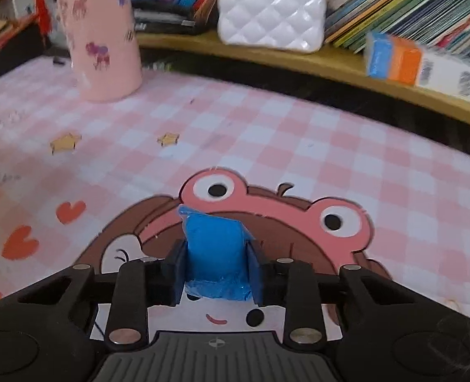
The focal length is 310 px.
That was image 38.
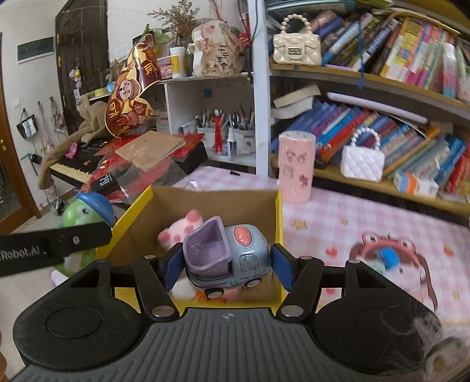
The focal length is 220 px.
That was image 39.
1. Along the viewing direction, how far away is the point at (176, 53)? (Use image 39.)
Roughly 67.4 centimeters from the viewpoint.
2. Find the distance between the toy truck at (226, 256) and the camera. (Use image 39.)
Looks like 11.4 centimeters.
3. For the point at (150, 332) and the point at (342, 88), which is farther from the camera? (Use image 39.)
the point at (342, 88)
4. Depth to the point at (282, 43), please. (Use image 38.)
About 32.1 centimeters.
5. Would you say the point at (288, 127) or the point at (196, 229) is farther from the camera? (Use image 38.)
the point at (288, 127)
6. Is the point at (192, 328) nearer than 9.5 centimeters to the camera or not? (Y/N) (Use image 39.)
Y
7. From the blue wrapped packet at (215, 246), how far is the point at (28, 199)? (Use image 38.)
Around 19.0 centimeters.
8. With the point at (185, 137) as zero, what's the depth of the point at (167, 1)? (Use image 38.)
Around 12.9 centimeters deeper.
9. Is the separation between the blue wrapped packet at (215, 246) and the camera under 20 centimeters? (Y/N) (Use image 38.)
Y
